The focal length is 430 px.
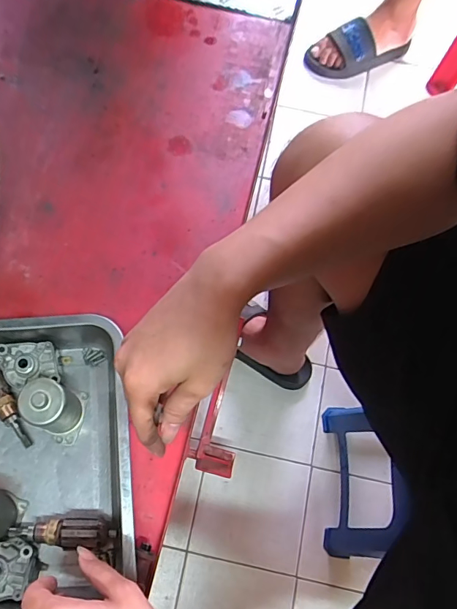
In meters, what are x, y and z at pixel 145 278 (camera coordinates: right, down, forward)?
(-0.107, -0.028, 0.548)

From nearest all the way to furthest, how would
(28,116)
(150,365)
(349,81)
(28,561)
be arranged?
(150,365)
(28,561)
(28,116)
(349,81)

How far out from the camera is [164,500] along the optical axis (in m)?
0.445

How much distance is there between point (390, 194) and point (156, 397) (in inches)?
8.55

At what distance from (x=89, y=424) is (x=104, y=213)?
0.276 meters

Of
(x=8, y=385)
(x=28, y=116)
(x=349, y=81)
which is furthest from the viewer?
(x=349, y=81)

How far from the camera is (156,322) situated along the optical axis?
1.018 feet

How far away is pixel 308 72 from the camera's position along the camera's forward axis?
3.635ft

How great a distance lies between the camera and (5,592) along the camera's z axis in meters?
0.359

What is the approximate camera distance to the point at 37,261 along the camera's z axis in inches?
21.11

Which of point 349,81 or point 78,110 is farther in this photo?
point 349,81

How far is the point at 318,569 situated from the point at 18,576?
54.8cm

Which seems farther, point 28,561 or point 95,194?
point 95,194

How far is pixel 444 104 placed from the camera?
361 millimetres

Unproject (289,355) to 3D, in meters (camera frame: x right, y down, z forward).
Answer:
(0.100, 0.095, 0.763)

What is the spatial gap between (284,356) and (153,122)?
0.411 metres

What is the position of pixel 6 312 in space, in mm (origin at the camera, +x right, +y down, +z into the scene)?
(-275, 11, 510)

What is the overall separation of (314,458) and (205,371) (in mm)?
579

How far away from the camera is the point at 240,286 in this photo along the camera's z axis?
1.001 feet

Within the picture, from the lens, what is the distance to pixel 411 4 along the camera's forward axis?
1.050 meters

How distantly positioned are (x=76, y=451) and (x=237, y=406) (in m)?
0.413

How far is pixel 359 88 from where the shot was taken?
3.720 feet
